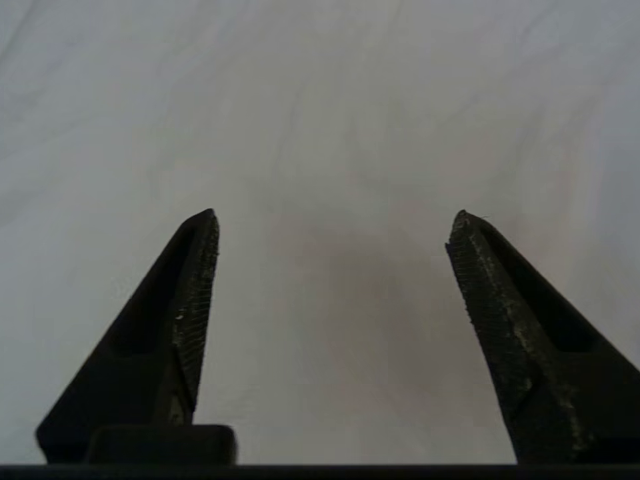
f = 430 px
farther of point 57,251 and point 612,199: Point 57,251
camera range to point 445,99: 17 cm
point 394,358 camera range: 17 cm
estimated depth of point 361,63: 18 cm
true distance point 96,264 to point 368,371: 13 cm
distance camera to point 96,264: 20 cm
